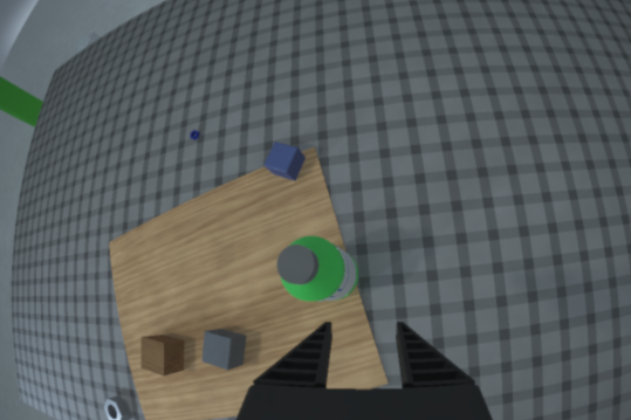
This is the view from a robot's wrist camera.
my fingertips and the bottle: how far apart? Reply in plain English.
The bottle is located 84 millimeters from the end effector's fingertips.
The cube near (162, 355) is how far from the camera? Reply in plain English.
The camera depth at the cube near (162, 355) is 337 millimeters.
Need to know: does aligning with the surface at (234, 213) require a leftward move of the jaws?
Yes
